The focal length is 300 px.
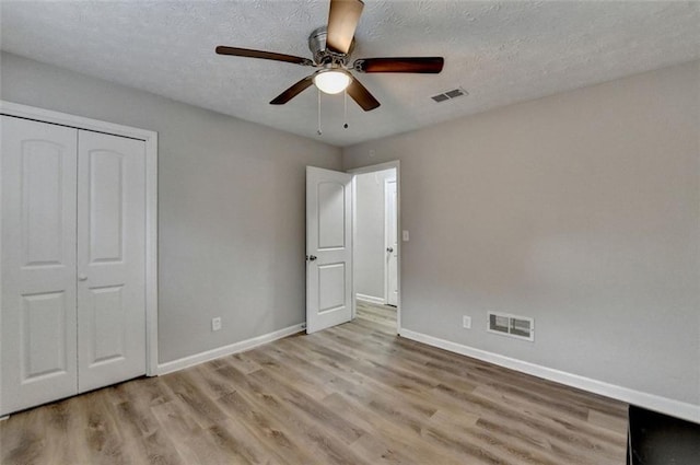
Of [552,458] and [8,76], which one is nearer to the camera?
[552,458]

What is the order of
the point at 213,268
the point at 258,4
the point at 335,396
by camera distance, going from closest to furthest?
1. the point at 258,4
2. the point at 335,396
3. the point at 213,268

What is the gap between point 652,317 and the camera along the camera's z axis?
220cm

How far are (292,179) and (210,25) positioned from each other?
2039mm

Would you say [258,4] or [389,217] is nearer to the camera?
[258,4]

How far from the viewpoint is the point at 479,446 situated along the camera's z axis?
5.94 ft

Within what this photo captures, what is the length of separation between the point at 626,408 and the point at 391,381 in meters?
1.69

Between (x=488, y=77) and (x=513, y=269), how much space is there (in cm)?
168

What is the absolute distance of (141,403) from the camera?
2244 millimetres

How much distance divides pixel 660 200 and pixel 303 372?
308 centimetres

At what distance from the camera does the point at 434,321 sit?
3357mm

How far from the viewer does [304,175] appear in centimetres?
385

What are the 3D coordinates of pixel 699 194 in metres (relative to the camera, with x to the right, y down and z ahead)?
(2.36, -0.26, 2.05)

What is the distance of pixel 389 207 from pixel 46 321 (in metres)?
4.32

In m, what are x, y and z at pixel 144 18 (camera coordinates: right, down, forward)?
(-1.14, -1.20, 1.69)

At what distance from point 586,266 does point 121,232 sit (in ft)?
12.5

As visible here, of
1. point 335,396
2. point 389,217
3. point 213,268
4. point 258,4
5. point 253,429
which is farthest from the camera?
point 389,217

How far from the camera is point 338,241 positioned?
4098 millimetres

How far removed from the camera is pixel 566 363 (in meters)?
2.55

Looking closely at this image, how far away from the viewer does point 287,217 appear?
367 cm

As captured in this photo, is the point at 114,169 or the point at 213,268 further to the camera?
the point at 213,268

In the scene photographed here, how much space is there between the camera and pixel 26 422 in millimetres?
1995

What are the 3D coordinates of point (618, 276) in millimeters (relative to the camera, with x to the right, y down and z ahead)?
(2060, 336, 2326)
